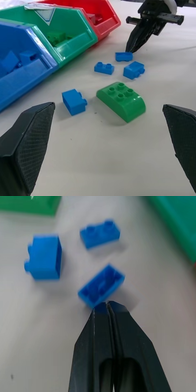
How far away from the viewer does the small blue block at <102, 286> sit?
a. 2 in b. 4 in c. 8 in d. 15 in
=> b
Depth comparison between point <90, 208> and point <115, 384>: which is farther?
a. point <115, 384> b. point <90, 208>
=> b
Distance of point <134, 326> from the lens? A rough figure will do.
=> 3 in
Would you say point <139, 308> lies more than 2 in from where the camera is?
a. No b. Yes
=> b
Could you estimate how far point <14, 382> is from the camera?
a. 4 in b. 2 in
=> a
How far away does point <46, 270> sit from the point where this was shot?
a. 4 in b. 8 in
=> a
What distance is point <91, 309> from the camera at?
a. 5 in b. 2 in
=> a
